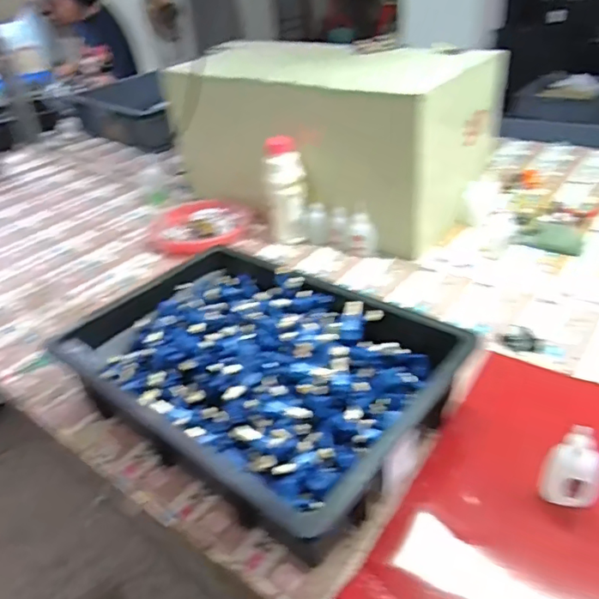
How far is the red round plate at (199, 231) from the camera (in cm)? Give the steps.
Opposite edges: (147, 240), (250, 214)
Physical size ≈ 21.2 cm
Size in the image = √((250 - 147)² + (240 - 214)²) = 106 px
Focal length ≈ 530 px
Distance from the camera = focal length · physical size / size in the image = 530 · 21.2 / 106 = 106.0 cm
